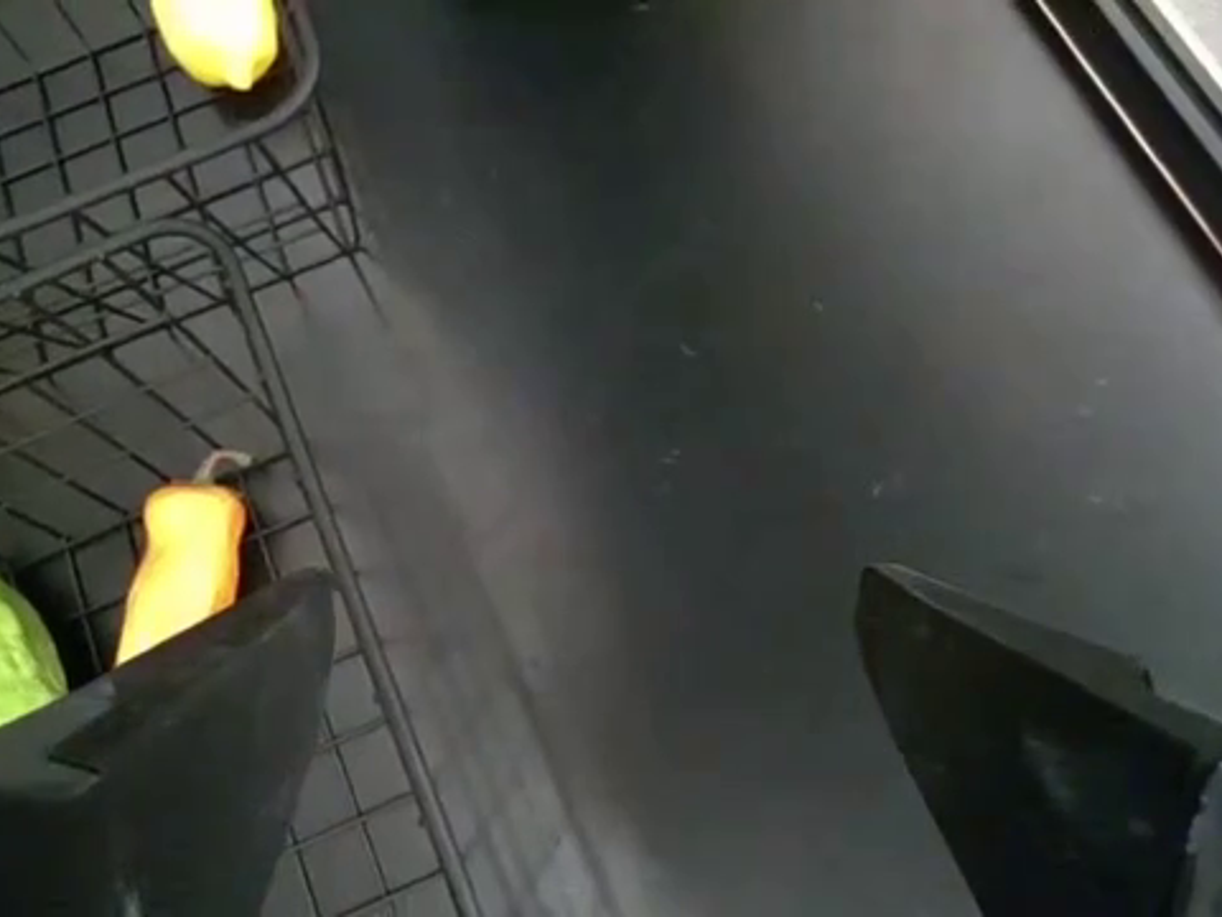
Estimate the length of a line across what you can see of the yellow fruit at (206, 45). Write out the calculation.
Real span ≈ 4.7 cm
Edge pixels: (166, 45), (276, 45)
Span in the image = 276 − 166 = 110 px
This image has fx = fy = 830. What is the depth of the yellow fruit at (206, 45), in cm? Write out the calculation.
Distance = focal length × real span ÷ span in the image = 830 × 4.7 ÷ 110 = 35.5 cm
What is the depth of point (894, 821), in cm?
28.7
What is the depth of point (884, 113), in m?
0.356
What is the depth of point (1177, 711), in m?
0.067
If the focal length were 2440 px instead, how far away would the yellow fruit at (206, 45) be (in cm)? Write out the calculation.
Distance = focal length × real span ÷ span in the image = 2440 × 4.7 ÷ 110 = 104.3 cm
